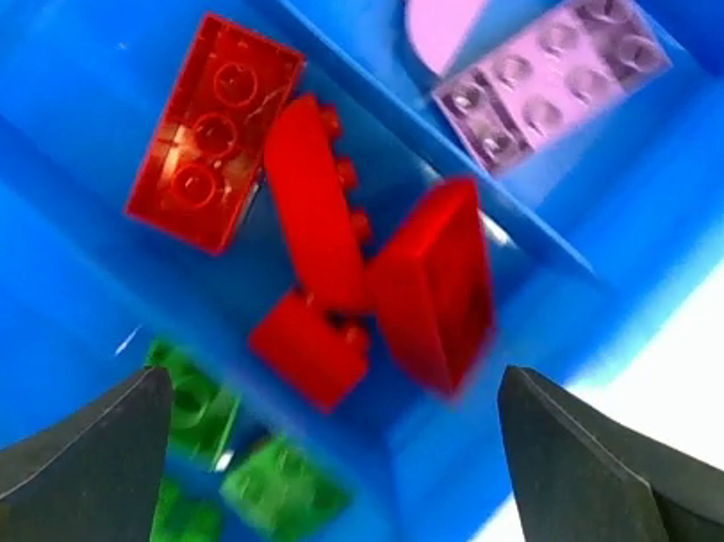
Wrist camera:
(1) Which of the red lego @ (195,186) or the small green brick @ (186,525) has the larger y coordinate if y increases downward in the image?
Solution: The small green brick
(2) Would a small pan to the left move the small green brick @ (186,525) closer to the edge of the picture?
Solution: No
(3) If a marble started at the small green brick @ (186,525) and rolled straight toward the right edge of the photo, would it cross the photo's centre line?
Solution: Yes
